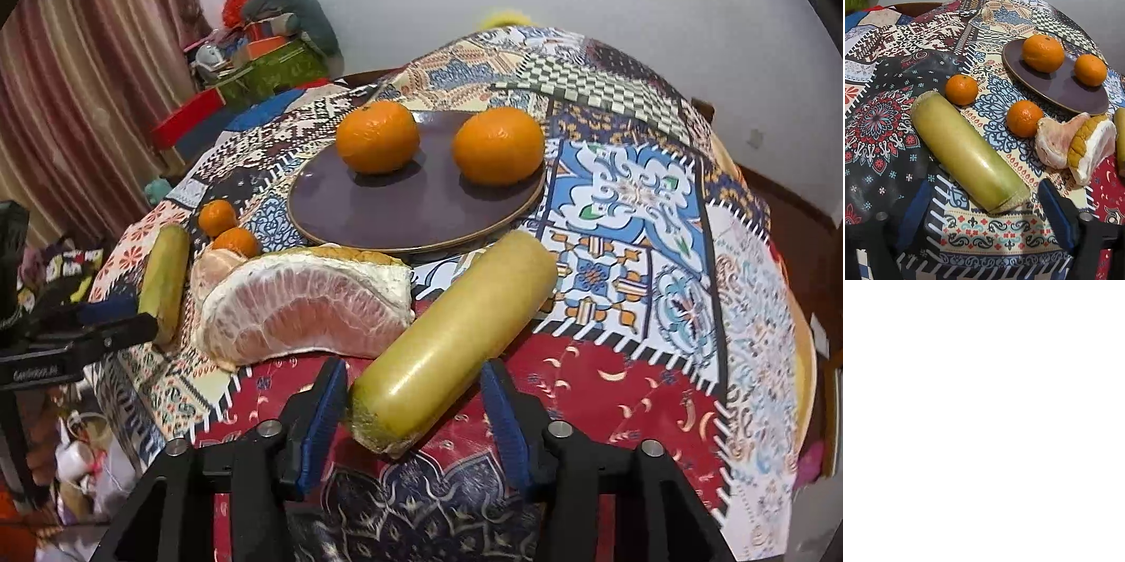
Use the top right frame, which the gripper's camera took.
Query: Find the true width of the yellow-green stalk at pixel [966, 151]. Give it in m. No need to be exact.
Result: 0.04m.
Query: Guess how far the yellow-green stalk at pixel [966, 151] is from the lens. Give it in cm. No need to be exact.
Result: 12cm.
